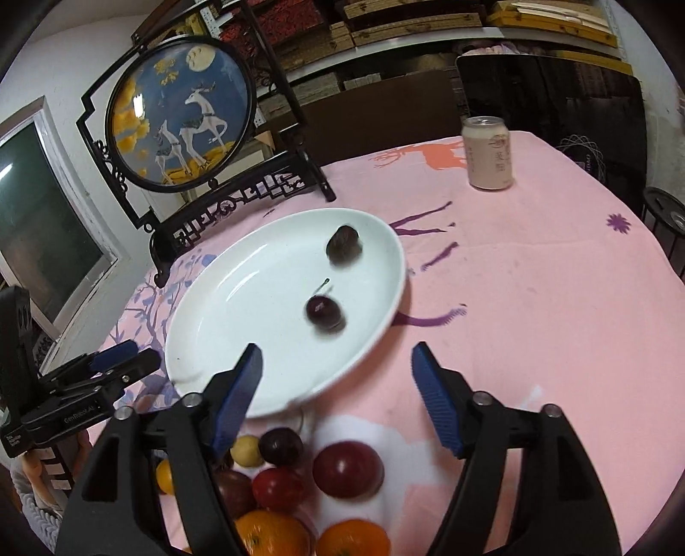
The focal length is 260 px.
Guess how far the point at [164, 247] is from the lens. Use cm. 46.6 centimetres
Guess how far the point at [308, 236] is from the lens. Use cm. 32.0 centimetres
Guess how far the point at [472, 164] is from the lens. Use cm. 28.2 centimetres
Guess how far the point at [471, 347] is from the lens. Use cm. 16.2 centimetres
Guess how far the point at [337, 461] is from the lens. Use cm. 11.1 centimetres
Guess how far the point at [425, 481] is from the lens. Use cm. 11.0 centimetres
